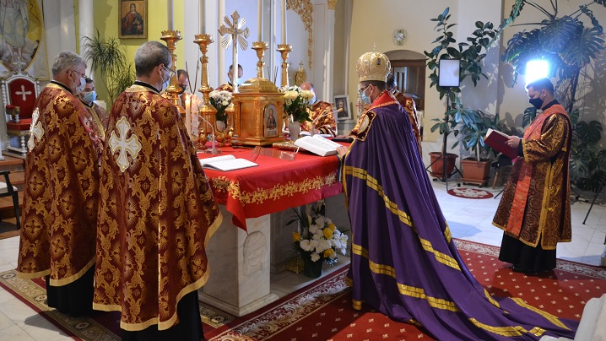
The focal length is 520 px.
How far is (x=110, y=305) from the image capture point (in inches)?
135

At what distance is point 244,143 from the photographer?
4.83 m

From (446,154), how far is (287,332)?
23.4 feet

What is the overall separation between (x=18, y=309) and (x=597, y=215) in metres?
7.70

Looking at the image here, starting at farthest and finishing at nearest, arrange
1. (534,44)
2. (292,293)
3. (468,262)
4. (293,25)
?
1. (293,25)
2. (534,44)
3. (468,262)
4. (292,293)

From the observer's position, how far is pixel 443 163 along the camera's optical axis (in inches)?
407

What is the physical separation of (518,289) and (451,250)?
3.74 ft

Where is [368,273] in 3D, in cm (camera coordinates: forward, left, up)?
(424, -54, -84)

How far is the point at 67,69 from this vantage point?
12.9ft

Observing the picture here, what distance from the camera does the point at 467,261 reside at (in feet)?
18.4

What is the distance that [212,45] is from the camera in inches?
356

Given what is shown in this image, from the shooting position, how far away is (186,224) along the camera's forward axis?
10.5ft

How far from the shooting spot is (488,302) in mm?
3896

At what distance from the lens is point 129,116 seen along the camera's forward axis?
3111mm

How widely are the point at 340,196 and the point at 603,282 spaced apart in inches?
106

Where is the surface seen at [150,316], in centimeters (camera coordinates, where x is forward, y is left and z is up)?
(323, 95, -91)

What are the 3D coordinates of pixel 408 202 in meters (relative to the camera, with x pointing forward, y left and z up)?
(3.99, -0.81, -0.24)

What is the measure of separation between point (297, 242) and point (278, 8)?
718 centimetres

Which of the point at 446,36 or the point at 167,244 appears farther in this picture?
the point at 446,36

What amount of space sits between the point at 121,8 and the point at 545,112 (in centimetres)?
819

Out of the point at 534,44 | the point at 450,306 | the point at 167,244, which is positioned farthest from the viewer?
the point at 534,44

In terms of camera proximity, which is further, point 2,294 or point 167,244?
point 2,294

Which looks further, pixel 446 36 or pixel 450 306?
pixel 446 36
